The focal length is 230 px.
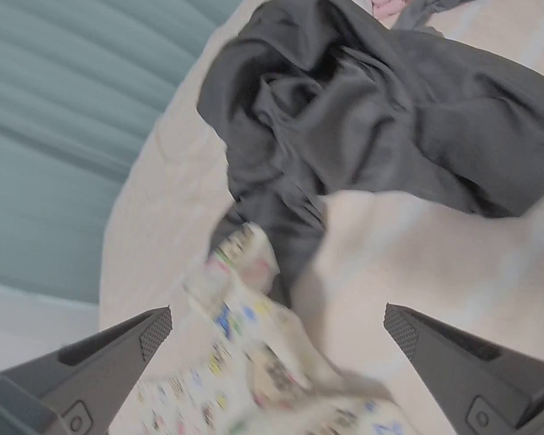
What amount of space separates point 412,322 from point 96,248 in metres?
2.020

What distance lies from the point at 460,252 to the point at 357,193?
9.1 cm

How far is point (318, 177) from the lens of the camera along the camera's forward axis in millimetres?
170

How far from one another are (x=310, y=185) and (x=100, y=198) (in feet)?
5.171

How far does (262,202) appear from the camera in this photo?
0.222m

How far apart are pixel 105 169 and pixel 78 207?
36.9 cm

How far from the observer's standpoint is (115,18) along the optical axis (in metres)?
0.685

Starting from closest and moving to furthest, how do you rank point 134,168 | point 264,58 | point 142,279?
point 264,58
point 142,279
point 134,168

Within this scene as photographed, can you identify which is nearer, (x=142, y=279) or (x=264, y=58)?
(x=264, y=58)

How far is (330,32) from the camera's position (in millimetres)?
116

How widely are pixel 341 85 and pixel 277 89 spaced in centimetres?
4.5

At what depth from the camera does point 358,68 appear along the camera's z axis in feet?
0.388

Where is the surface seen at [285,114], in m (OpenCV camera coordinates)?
(0.009, -0.064, 0.135)

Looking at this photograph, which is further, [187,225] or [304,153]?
[187,225]

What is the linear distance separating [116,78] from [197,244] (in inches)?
43.77

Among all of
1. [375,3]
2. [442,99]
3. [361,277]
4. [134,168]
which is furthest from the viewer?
[134,168]

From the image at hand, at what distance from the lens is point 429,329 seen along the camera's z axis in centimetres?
6.3

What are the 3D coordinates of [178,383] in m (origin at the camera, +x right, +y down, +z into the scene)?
(-0.144, 0.260, 0.301)

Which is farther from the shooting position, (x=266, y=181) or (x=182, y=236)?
(x=182, y=236)

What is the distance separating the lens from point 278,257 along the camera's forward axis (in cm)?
19.6

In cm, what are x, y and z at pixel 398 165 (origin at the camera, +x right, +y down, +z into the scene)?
(8.0, -3.1, 13.0)

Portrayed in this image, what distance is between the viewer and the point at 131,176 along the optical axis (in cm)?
101.2

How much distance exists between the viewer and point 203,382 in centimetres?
25.5
